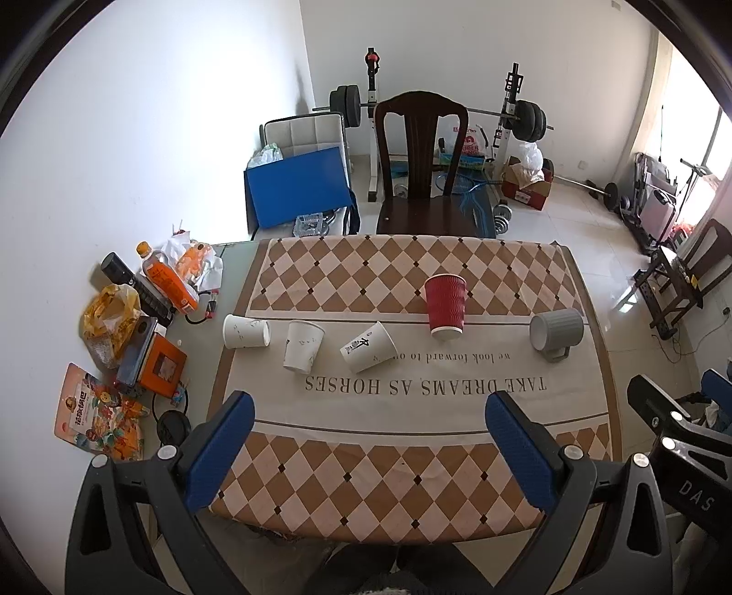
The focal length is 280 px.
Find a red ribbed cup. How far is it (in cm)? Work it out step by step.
Position in the image: (445, 308)
Endpoints: (443, 273), (451, 338)
Apparent size = √((451 − 443)² + (338 − 273)²) = 65 px
Physical size ≈ 12.8 cm
Distance = focal length × physical size / apparent size = 280 × 12.8 / 65 = 55.1 cm
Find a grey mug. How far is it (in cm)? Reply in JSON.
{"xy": [556, 331], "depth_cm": 47.1}
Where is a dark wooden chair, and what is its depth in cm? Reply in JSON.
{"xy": [423, 160], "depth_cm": 118.8}
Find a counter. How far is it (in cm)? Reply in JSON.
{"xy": [590, 366], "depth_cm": 48.9}
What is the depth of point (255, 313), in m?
0.62
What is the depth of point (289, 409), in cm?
50.2
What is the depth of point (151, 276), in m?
0.49
